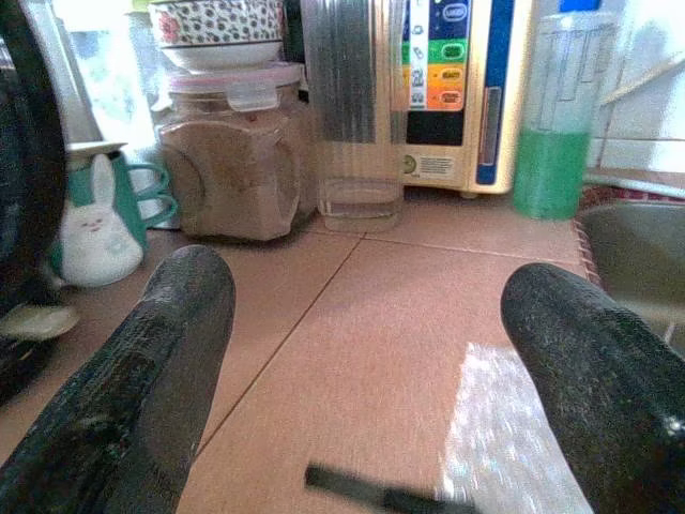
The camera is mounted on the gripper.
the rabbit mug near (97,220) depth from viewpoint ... 31.7 centimeters
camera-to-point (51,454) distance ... 5.2 centimeters
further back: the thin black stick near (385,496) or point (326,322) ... Point (326,322)
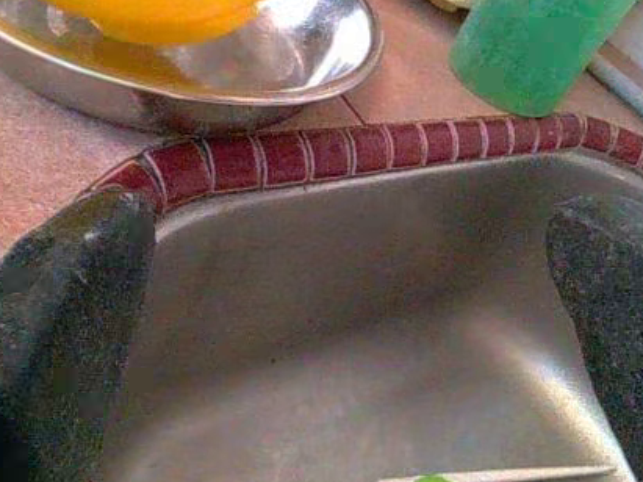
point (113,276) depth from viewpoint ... 8.1 centimeters
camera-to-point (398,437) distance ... 34.0 centimeters
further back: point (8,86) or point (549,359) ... Point (549,359)
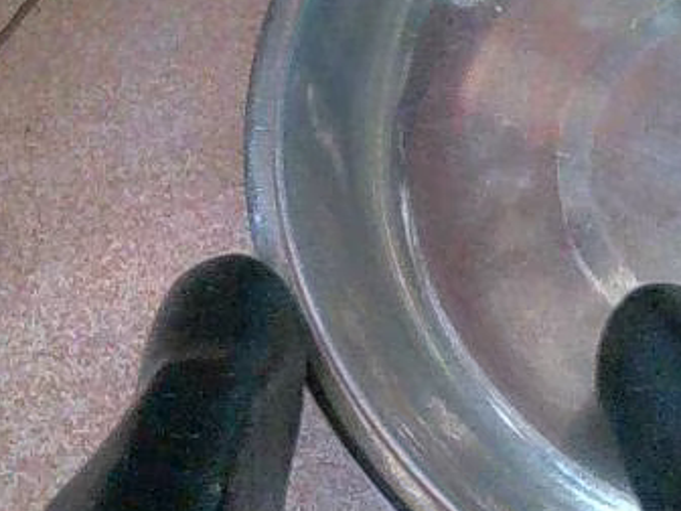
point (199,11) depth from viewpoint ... 16.1 centimeters
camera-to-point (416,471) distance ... 10.3 centimeters
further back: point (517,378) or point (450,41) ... Point (450,41)
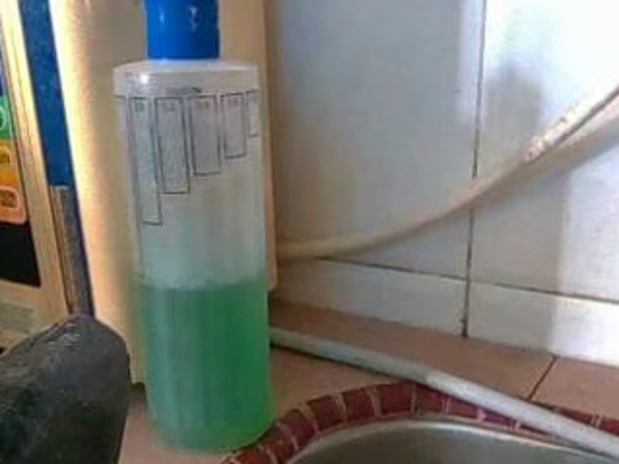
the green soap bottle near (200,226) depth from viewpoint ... 32.5 centimeters
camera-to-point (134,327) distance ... 36.9 centimeters
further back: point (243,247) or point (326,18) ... Point (326,18)
